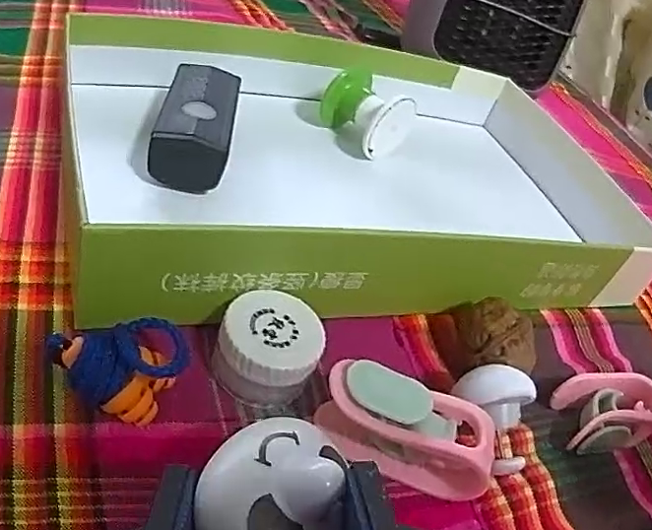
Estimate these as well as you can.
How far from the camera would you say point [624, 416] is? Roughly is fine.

Around 178 mm.

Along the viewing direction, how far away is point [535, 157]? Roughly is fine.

Looks like 316 mm.

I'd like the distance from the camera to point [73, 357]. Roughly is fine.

Around 130 mm.

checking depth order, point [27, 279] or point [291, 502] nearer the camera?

Pretty sure it's point [291, 502].

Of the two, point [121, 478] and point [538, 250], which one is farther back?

Point [538, 250] is farther.

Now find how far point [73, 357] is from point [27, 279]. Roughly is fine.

Just about 43 mm.

